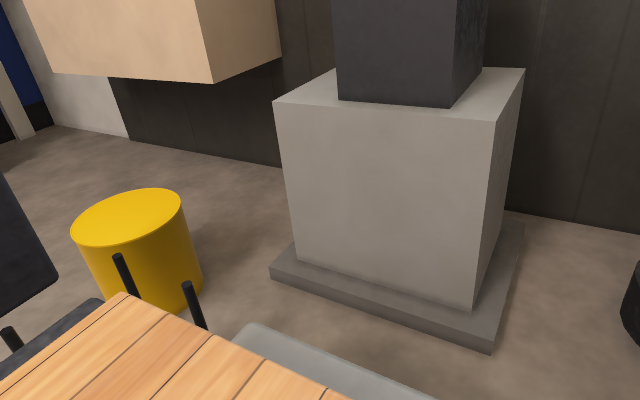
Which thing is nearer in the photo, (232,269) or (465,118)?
(465,118)

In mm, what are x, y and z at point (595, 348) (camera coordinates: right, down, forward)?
(992, 535, 1465)

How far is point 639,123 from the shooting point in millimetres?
1751

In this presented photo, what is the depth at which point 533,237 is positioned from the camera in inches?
79.98

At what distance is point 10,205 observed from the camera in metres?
1.128

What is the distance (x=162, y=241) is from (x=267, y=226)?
2.561ft

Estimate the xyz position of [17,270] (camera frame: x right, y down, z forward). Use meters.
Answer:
(-0.873, 0.203, 1.174)

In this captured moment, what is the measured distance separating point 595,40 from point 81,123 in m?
4.400

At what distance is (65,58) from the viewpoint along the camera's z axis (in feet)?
8.636

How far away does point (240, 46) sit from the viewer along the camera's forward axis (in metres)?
2.186

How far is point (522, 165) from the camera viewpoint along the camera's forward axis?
2090 mm

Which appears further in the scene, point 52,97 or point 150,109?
point 52,97

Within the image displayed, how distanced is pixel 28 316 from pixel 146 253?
804 millimetres

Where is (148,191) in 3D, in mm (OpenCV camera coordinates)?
(-796, -39, 1889)

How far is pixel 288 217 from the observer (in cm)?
241.1

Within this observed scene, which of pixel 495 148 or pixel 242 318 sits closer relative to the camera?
pixel 495 148

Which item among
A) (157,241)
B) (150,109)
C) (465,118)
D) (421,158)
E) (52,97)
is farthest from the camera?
(52,97)

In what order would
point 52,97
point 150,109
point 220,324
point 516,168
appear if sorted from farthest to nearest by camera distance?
point 52,97
point 150,109
point 516,168
point 220,324

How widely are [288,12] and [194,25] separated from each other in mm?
624

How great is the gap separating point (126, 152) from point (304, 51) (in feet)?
6.666

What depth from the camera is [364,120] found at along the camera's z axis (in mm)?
1381

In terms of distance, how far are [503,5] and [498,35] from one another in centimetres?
12.5

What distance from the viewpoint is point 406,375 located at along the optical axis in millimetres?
1447
